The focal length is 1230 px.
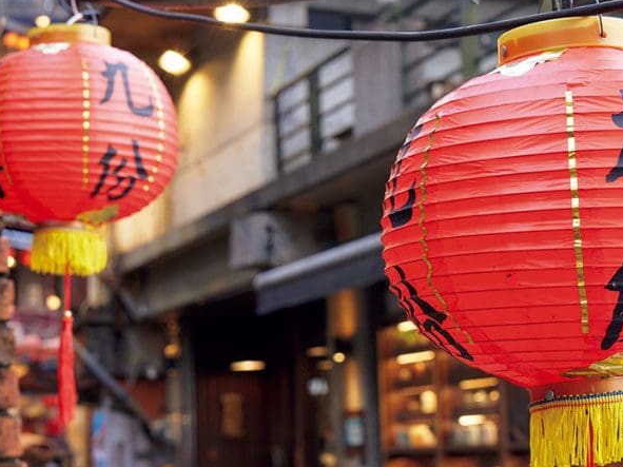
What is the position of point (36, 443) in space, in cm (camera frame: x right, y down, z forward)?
(-511, 390, 2291)

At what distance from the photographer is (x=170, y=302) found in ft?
65.3

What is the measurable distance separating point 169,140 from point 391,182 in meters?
1.76

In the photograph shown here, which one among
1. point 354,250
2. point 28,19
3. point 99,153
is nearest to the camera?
point 99,153

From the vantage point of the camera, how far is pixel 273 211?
15.3 meters

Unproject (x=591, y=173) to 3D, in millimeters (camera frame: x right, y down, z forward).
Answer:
(665, -143, 2935)

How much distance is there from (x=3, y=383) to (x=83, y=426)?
120 ft

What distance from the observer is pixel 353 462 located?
1534cm

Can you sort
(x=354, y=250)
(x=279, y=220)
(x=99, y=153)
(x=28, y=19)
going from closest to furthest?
1. (x=99, y=153)
2. (x=354, y=250)
3. (x=279, y=220)
4. (x=28, y=19)

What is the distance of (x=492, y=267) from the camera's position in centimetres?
300

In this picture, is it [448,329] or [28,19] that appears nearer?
[448,329]

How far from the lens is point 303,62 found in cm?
1717

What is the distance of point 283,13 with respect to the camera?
16.3m

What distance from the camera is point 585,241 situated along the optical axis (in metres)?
2.88

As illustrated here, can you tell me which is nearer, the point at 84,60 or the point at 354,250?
the point at 84,60

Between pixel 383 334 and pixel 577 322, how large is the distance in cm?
1178

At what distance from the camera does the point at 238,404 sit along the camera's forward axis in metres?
20.4

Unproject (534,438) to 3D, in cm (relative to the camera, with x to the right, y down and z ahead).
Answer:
(57, 52, 315)

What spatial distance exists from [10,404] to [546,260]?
217 centimetres

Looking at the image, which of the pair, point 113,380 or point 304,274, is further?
point 113,380

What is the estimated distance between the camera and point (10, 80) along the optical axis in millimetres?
4380

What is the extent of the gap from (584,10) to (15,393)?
2404mm

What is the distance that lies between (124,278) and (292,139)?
236 inches
